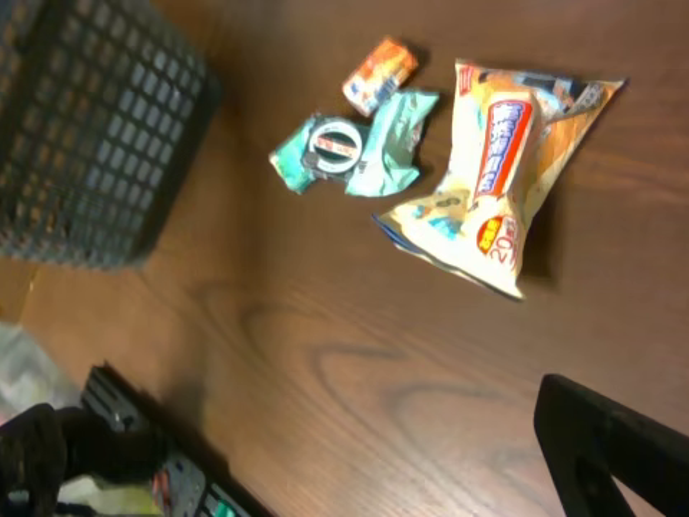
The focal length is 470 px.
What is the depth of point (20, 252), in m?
0.565
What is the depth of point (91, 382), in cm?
68.4
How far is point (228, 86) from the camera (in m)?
0.704
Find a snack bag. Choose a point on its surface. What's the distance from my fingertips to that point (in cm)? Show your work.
Where the fingertips would meet: at (281, 427), depth ≈ 9.5 cm
Snack bag: at (524, 112), depth ≈ 35.1 cm
Ahead = object depth - fingertip depth = 35.1 - 9.5 = 25.6 cm
Right of the fingertips ≈ 18.3 cm
Down from the fingertips ≈ -14.4 cm
Total distance = sqrt(ahead^2 + right^2 + down^2) = sqrt(25.6^2 + 18.3^2 + (-14.4)^2) = 34.6 cm
